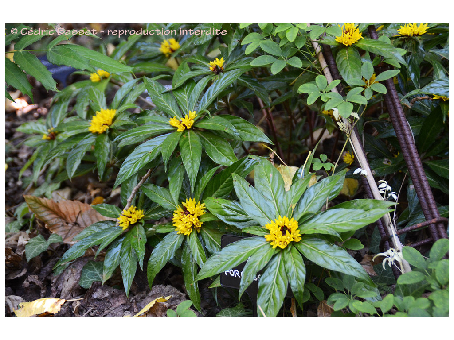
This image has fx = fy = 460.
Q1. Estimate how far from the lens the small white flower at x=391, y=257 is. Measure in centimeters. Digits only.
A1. 56.6

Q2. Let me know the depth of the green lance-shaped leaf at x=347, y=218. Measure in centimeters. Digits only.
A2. 52.9

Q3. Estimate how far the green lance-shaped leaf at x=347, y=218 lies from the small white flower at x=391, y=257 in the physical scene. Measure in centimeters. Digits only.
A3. 9.0

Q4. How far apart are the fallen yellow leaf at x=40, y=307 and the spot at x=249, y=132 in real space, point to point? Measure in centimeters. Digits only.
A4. 37.9

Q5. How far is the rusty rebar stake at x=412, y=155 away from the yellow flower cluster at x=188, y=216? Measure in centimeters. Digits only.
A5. 31.3

